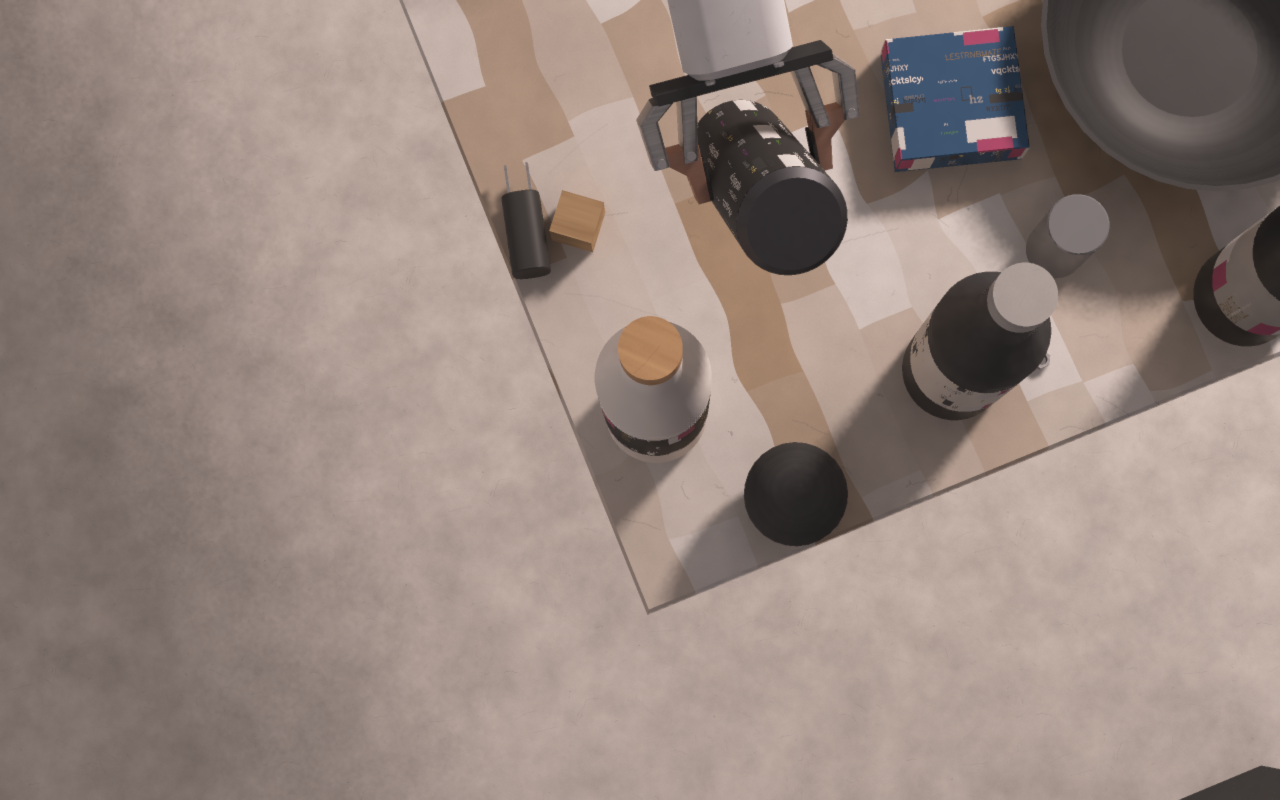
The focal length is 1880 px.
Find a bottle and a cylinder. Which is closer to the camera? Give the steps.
Bottle: at (654, 389), depth ≈ 89.7 cm
Cylinder: at (1068, 235), depth ≈ 103.8 cm
Compare the depths: 89.7 < 103.8
Answer: bottle
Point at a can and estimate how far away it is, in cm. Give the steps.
Location: (770, 189)
Edge pixels: (721, 216), (811, 156)
Apparent size = √((811 − 721)² + (216 − 156)²) = 108 px
True size ≈ 5.1 cm
Distance = focal length × true size ÷ apparent size = 1880 × 5.1 ÷ 108 = 88.8 cm
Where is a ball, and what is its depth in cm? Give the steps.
Location: (795, 494)
Edge pixels: (744, 494), (847, 494)
Apparent size = 847 − 744 = 103 px
True size ≈ 5.7 cm
Distance = focal length × true size ÷ apparent size = 1880 × 5.7 ÷ 103 = 104.0 cm
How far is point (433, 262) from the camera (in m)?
1.985
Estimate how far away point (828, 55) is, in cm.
90.2
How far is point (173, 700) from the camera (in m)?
1.929
